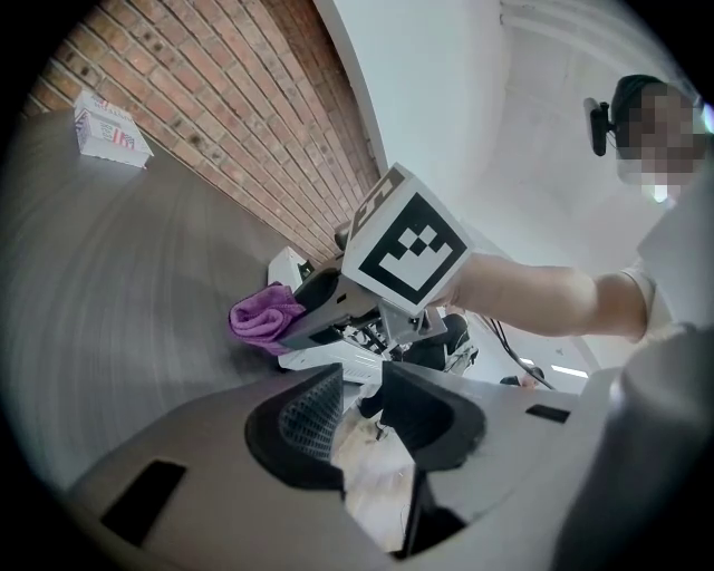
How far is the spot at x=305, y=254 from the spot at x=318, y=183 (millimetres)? 421 mm
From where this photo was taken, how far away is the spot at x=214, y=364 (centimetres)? 13.9 cm
